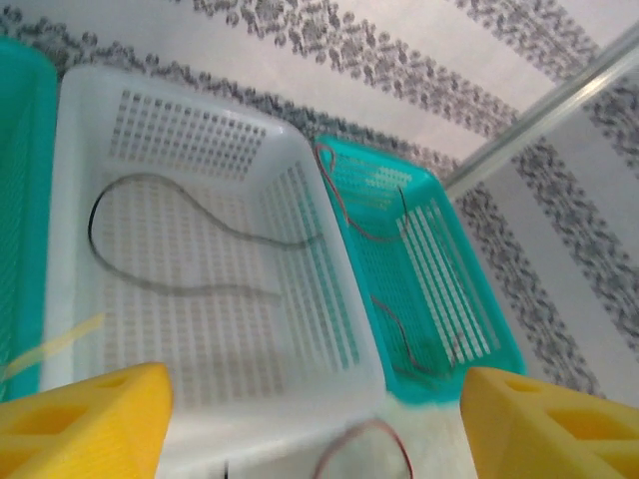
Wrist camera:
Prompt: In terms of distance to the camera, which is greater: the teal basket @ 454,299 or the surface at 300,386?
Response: The teal basket @ 454,299.

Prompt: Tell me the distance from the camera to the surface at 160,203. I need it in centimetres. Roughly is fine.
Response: 44 cm.

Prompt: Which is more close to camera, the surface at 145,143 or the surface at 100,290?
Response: The surface at 100,290.

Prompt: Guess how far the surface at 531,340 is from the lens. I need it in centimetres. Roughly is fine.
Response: 69 cm.

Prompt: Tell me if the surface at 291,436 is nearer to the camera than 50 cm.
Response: Yes.

